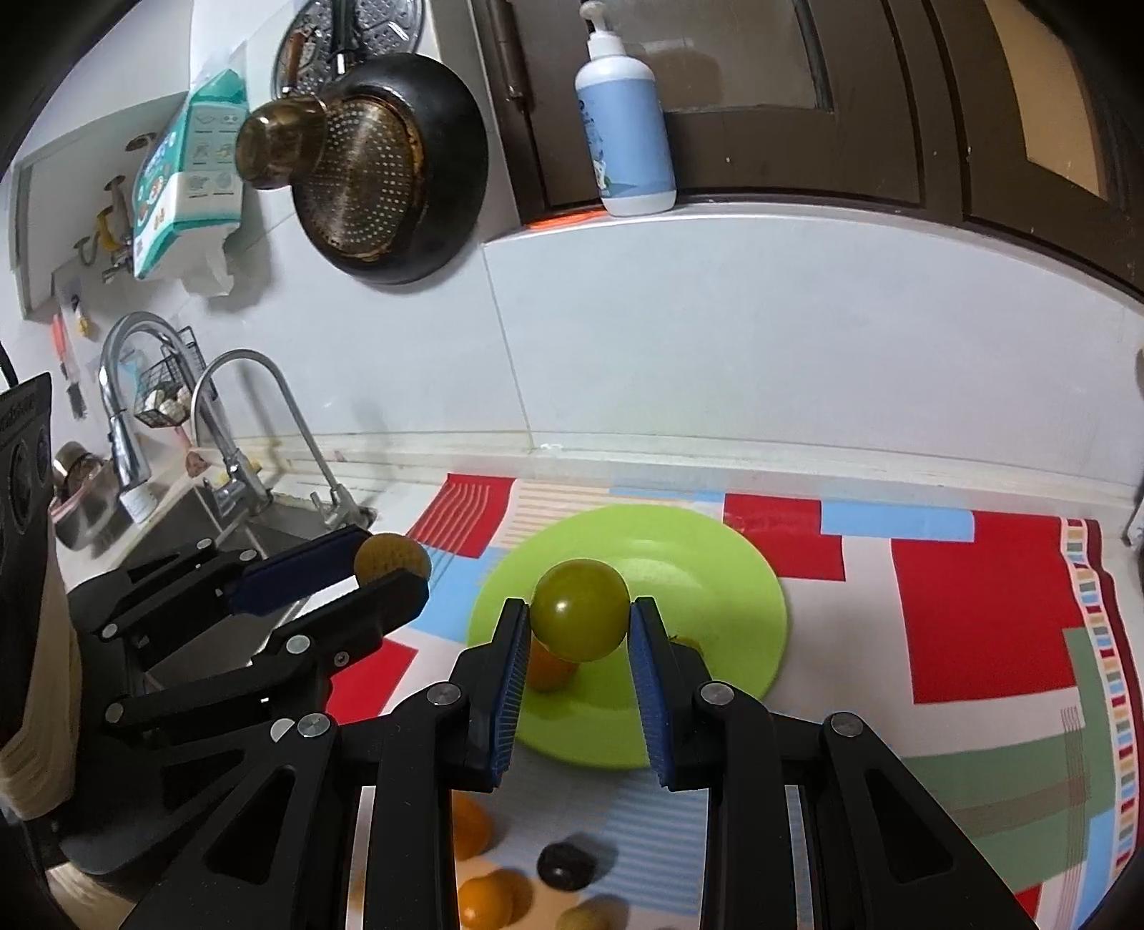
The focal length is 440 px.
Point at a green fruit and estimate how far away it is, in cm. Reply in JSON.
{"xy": [578, 612], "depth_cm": 11.0}
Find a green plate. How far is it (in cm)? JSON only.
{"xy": [716, 592], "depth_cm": 29.7}
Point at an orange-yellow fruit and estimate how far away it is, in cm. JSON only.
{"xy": [470, 821], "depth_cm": 17.8}
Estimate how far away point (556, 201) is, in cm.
33.2
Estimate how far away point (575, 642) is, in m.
0.110
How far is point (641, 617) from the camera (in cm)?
10.4
